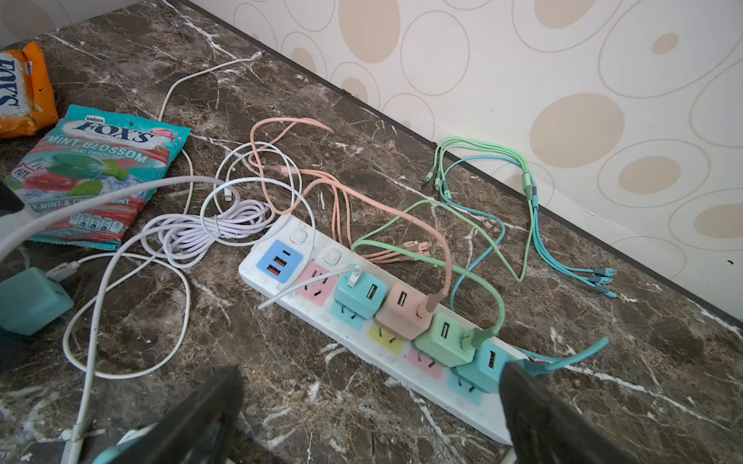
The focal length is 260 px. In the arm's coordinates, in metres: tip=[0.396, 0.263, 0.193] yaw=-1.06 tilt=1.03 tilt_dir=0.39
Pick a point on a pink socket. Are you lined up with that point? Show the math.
Pink socket: at (317, 287)
Where the gripper would land if lowered vertically: (333, 392)
Gap right in the image ≈ -0.024 m
Gap up in the image ≈ 0.084 m
Image right, in the arm's axes = (cos(yaw), sin(yaw)) = (cos(-1.06), sin(-1.06)) = (0.489, -0.872)
Image up, in the arm's axes = (-sin(yaw), cos(yaw)) = (0.872, 0.489)
Move = gap right × image right + gap up × image up = -0.024 × (0.489, -0.872) + 0.084 × (0.872, 0.489) = (0.062, 0.062) m
Goal = tip + move = (0.396, 0.263) + (0.062, 0.062) = (0.458, 0.325) m
Distance to move = √(0.062² + 0.062²) = 0.088 m
Lined up (within 0.02 m)? 0.088 ≥ 0.02, so no
